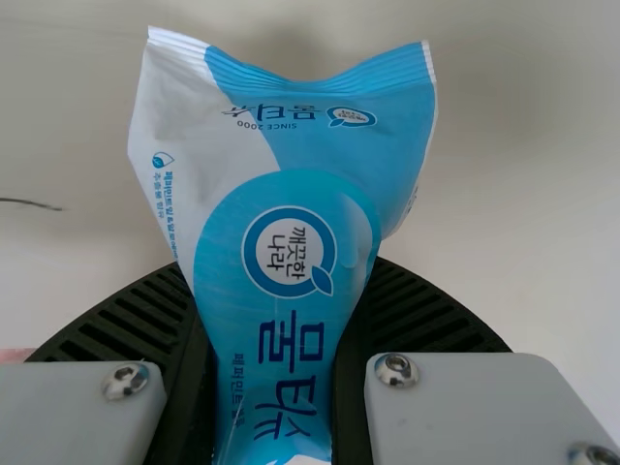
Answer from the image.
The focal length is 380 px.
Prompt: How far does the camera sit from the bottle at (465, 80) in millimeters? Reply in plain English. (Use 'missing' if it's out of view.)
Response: missing

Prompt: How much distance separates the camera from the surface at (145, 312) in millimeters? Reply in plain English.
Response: Close to 90 mm.

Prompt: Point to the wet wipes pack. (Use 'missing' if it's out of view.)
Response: (282, 194)

